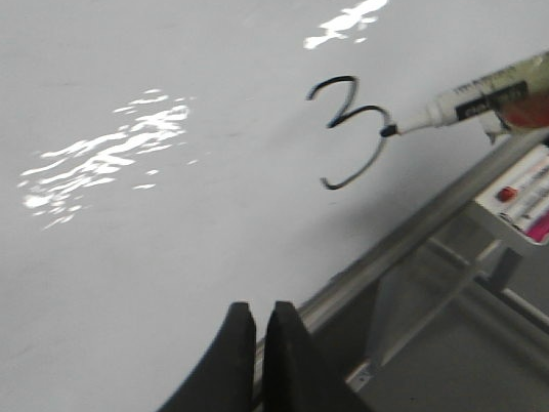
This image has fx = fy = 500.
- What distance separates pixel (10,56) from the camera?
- About 22.1 cm.
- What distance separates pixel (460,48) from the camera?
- About 36.0 cm.
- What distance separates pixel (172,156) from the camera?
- About 26.2 cm.
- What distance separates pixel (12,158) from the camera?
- About 22.5 cm.
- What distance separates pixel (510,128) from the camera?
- About 21.3 cm.
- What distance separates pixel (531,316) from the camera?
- About 115.0 cm.
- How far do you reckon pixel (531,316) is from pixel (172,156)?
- About 111.7 cm.
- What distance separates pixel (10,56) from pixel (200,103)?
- About 9.0 cm.
